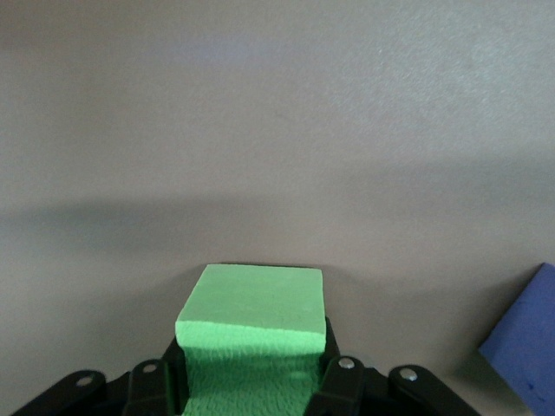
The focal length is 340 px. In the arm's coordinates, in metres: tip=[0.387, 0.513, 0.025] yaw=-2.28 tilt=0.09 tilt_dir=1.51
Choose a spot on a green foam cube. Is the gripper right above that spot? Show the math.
Green foam cube: at (252, 347)
Going straight down, the gripper lands at: (257, 331)
Gap right in the image ≈ 0.003 m
Gap up in the image ≈ 0.016 m, ignoring height (the point only appears below the landing spot because of the viewpoint)
Image right, in the arm's axes = (cos(yaw), sin(yaw)) = (cos(-2.28), sin(-2.28)) = (-0.651, -0.759)
Image up, in the arm's axes = (-sin(yaw), cos(yaw)) = (0.759, -0.651)
Move = gap right × image right + gap up × image up = 0.003 × (-0.651, -0.759) + 0.016 × (0.759, -0.651) = (0.010, -0.013) m
Target = tip + move = (0.387, 0.513) + (0.010, -0.013) = (0.397, 0.500) m
Distance to move = √(0.010² + (-0.013)²) = 0.016 m
Lined up (within 0.02 m)? 0.016 < 0.02, so yes
